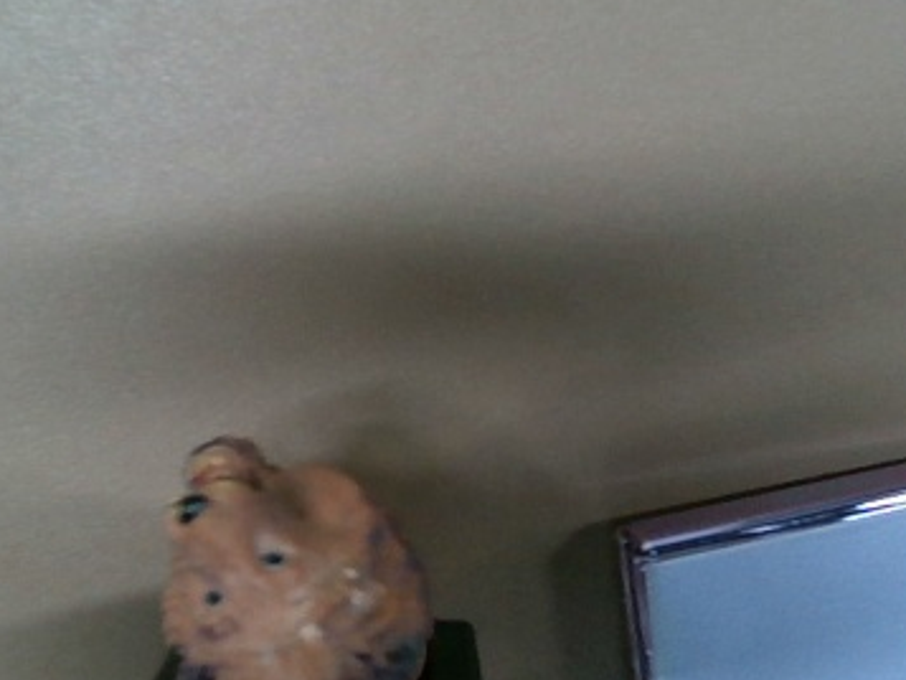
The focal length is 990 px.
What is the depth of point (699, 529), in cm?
17.6
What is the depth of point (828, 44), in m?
0.174
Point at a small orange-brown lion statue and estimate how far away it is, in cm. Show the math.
Location: (295, 610)
Opposite edges: (178, 672), (422, 672)
Span in pixels = 422 − 178 = 244 px
Physical span ≈ 3.2 cm
Distance from the camera = focal length × physical span ÷ span in pixels = 990 × 3.2 ÷ 244 = 13.0 cm
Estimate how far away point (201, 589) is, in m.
0.124
